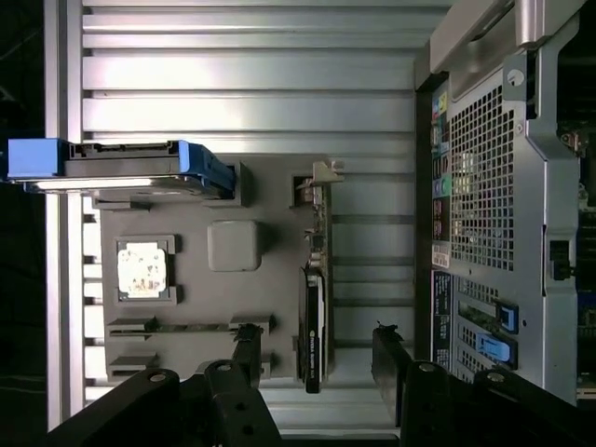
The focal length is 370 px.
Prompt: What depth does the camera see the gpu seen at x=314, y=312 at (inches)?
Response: 10.6

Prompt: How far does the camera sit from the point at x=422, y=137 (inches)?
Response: 13.0

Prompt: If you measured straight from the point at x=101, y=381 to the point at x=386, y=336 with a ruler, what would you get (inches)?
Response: 13.1

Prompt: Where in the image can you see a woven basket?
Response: can't see any woven basket

